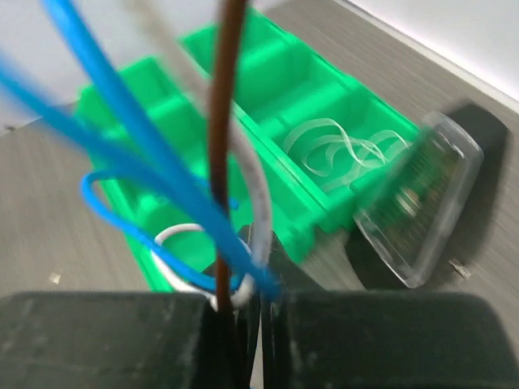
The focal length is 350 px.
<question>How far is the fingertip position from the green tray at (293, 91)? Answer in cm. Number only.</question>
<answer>41.9</answer>
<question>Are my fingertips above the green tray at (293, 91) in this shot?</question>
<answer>no</answer>
